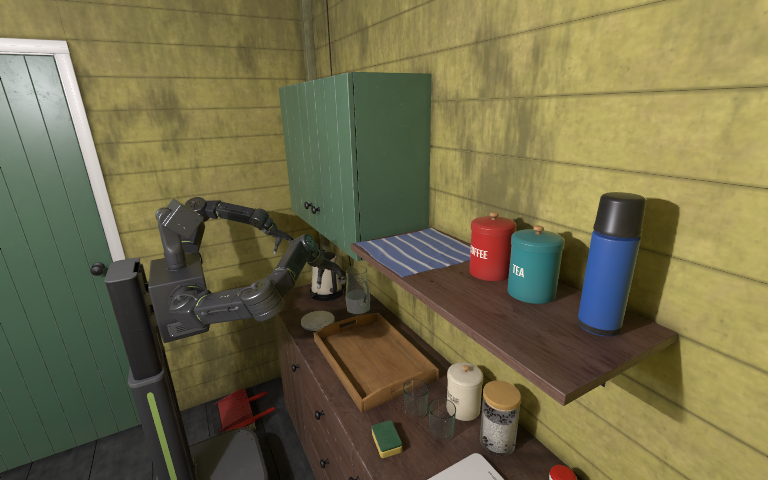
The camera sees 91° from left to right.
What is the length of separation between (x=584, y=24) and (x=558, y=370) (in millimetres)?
687

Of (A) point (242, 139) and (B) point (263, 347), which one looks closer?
(A) point (242, 139)

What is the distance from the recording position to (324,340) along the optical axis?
1.58 meters

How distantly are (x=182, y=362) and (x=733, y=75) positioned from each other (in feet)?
8.57

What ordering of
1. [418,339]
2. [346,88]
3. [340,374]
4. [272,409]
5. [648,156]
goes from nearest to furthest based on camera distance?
[648,156]
[346,88]
[340,374]
[418,339]
[272,409]

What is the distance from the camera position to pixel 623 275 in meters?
0.67

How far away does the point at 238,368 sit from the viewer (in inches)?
95.94

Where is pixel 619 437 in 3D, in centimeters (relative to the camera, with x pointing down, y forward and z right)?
(45.9, 87.1, 54.7)

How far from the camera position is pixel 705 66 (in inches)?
24.17

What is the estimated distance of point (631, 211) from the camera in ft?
2.07

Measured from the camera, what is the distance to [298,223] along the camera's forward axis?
235.7 cm

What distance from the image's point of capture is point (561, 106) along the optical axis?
0.85m

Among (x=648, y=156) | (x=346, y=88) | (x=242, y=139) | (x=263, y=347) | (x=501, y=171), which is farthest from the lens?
(x=263, y=347)

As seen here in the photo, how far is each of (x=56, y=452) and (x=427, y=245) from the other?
2398mm

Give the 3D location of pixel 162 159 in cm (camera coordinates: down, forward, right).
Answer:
(-41.0, 190.9, -112.7)

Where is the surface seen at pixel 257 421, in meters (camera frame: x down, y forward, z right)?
(1.083, 2.240, -0.755)

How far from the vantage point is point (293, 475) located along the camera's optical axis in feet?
6.25

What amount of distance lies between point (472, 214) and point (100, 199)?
5.815 ft

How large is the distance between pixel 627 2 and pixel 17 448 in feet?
10.10

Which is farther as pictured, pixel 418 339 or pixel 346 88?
pixel 418 339

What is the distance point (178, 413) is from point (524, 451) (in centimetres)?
130.5

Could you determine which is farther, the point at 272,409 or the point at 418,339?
the point at 272,409

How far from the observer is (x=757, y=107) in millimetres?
569
